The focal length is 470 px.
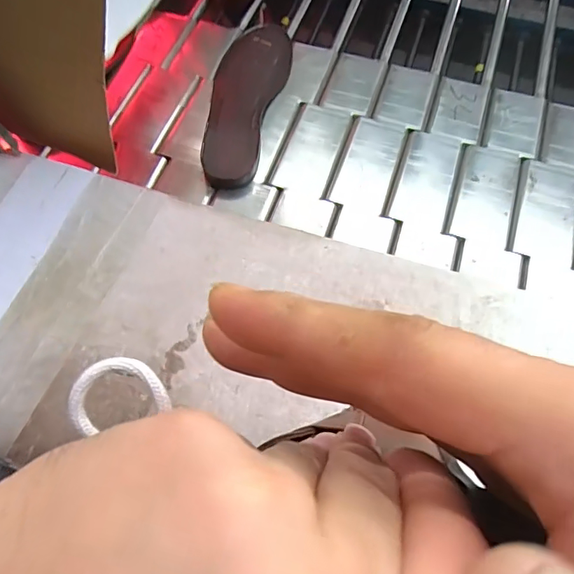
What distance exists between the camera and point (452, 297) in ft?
1.261

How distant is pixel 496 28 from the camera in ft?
2.040

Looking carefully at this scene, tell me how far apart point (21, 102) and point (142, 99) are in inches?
6.23

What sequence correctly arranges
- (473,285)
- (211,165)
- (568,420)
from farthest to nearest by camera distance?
(211,165)
(473,285)
(568,420)

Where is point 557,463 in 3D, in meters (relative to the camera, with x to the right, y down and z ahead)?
(0.048, 0.031, 0.083)

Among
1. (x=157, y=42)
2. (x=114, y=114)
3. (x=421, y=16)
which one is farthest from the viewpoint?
(x=421, y=16)

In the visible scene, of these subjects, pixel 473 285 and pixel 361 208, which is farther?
pixel 361 208

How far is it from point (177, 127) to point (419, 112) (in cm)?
27.8

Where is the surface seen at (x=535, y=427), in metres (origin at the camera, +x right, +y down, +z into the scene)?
(0.045, 0.025, 0.086)

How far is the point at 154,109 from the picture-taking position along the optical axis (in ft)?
1.785

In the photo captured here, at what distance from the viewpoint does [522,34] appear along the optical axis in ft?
2.902

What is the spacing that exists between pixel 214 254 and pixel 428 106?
0.329 metres

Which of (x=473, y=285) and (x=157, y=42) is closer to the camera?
(x=473, y=285)

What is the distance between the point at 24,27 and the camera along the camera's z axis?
36.5 centimetres

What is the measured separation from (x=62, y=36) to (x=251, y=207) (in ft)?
0.713

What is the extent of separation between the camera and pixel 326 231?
0.477m

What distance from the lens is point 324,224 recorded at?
1.576 feet

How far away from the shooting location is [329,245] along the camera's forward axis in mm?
407

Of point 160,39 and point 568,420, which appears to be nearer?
point 568,420

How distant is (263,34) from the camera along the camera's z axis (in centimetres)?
59.1

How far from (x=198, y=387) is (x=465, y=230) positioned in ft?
1.010

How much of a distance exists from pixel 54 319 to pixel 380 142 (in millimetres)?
376

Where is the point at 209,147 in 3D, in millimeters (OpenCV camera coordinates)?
(-81, -146, 493)
